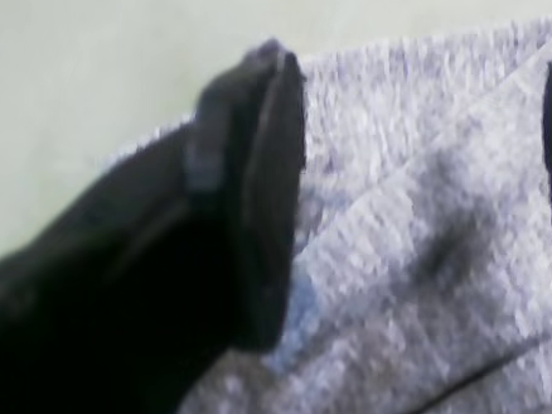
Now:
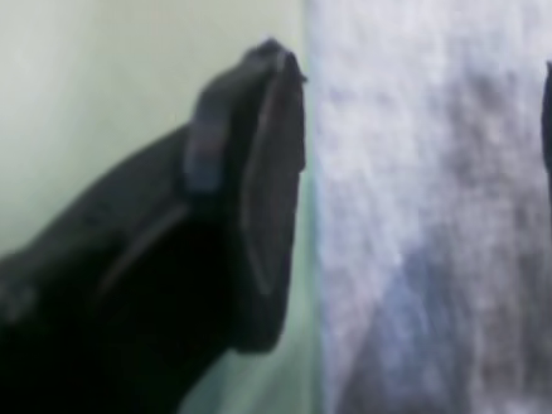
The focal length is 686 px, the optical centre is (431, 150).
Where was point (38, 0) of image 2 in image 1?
out of view
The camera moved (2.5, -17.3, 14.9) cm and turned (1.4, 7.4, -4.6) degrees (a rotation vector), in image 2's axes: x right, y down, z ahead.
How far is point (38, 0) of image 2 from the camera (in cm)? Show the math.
Match in image 1: out of view, so can't triangulate
Depth by eye ≈ 13.4 cm
